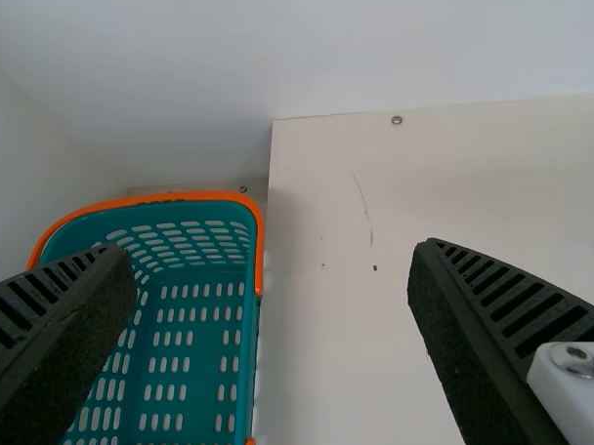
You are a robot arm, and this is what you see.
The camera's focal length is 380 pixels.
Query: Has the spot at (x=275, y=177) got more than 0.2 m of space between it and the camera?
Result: yep
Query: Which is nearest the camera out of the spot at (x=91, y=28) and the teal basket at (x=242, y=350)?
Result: the teal basket at (x=242, y=350)
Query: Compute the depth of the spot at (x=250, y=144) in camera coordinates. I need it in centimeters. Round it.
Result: 59 cm
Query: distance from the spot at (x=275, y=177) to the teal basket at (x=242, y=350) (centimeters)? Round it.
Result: 23 cm
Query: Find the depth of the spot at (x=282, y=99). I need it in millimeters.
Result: 505 mm
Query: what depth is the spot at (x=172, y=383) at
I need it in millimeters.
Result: 539 mm
